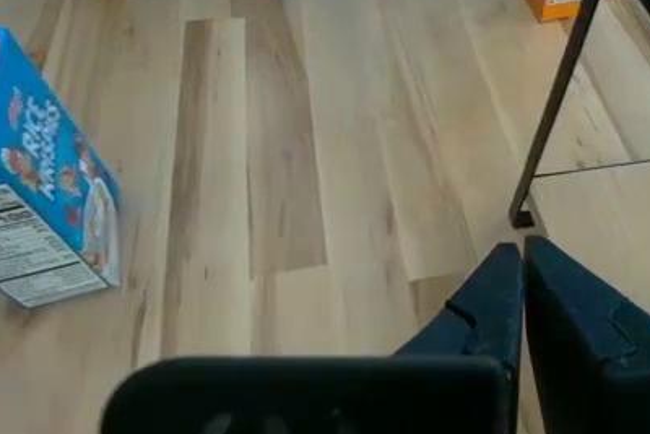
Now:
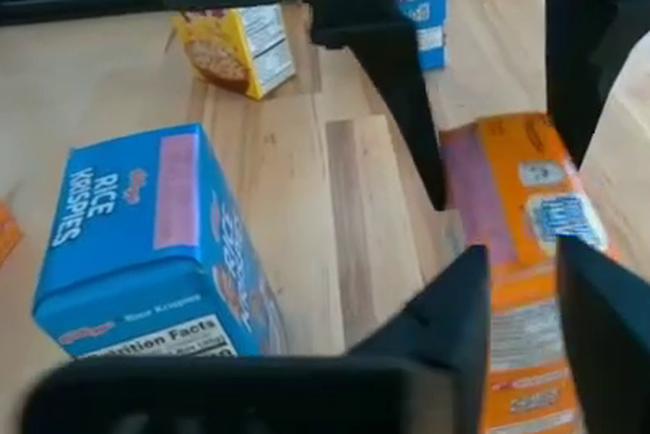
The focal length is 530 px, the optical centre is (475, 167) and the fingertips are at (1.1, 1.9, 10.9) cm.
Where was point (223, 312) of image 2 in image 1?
[13, 182]
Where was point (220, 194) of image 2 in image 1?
[26, 89]
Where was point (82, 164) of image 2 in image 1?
out of view
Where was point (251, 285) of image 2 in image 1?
[63, 163]
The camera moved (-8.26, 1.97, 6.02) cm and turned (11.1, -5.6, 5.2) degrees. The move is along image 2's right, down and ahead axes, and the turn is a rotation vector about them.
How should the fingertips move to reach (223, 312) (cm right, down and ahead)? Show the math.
In image 1: (13, 182)
Lens distortion: small
With the camera's turn undone = (13, 182) rotated by (-11.1, 5.6, -5.2) degrees = (93, 320)
Shift in x = 93 - 223 = -130 px
Pixels from centre = 93 - 475 = -382 px
Depth = (focal length * move right - pixels from centre * move ahead) / shift = (530 * (-8.26) - (-382) * 6.02) / (-130) = (-4377.8 - (-2299.64)) / (-130) = -2078.16 / (-130) = 16.0 cm
Right of the camera = (x - centre x) * depth / focal length = (223 - 475) * 16.0 / 530 = -7.6 cm
Down from the camera = (y - centre y) * depth / focal length = (312 - 167) * 16.0 / 530 = 4.4 cm
From the fingertips = (right, down, depth) - fingertips = (-7.6, 4.4, 16.0) - (1.1, 1.9, 10.9) = (-8.7, 2.5, 5.1) cm
Between the fingers? no
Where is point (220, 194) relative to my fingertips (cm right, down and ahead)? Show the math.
In image 1: (26, 89)
Lens distortion: small
With the camera's turn undone = (26, 89) rotated by (-11.1, 5.6, -5.2) degrees = (109, 230)
Shift in x = 109 - 220 = -111 px
Pixels from centre = 109 - 475 = -366 px
Depth = (focal length * move right - pixels from centre * move ahead) / shift = (530 * (-8.26) - (-366) * 6.02) / (-111) = (-4377.8 - (-2203.32)) / (-111) = -2174.48 / (-111) = 19.6 cm
Right of the camera = (x - centre x) * depth / focal length = (220 - 475) * 19.6 / 530 = -9.4 cm
Down from the camera = (y - centre y) * depth / focal length = (194 - 167) * 19.6 / 530 = 1.0 cm
From the fingertips = (right, down, depth) - fingertips = (-9.4, 1.0, 19.6) - (1.1, 1.9, 10.9) = (-10.5, -0.9, 8.7) cm
Between the fingers? no
